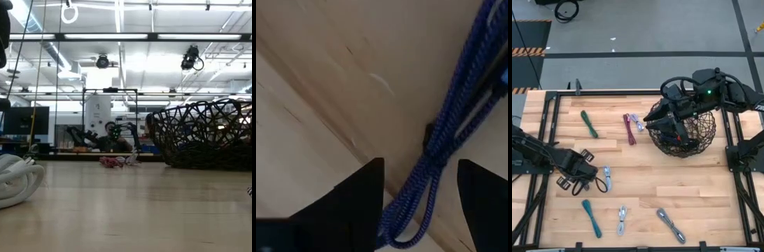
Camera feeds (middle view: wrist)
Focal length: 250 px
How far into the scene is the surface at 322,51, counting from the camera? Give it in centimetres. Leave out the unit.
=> 10.8
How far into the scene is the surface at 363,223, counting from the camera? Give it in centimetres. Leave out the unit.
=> 6.9
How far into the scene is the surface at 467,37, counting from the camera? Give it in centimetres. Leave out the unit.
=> 9.7
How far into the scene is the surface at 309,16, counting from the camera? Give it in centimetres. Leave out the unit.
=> 10.3
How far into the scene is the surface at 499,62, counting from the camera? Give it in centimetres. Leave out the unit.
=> 9.8
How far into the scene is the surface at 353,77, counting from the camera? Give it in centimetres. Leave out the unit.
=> 11.1
